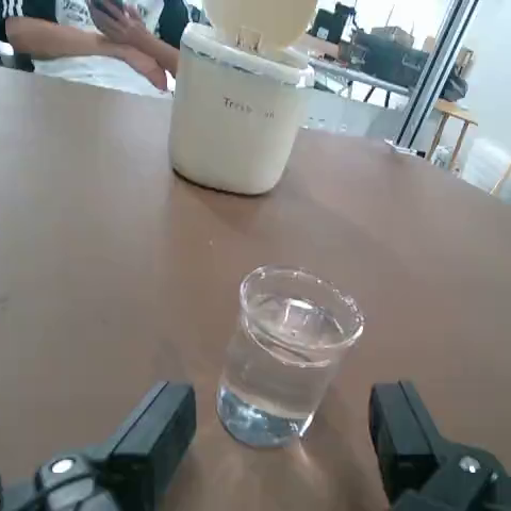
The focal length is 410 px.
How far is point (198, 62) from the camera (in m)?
0.360
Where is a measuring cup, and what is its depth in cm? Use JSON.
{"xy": [287, 357], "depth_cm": 17.1}
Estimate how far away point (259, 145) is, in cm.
40.5
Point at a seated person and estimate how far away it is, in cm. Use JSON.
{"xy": [96, 32], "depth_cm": 107.2}
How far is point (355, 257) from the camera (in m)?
0.404
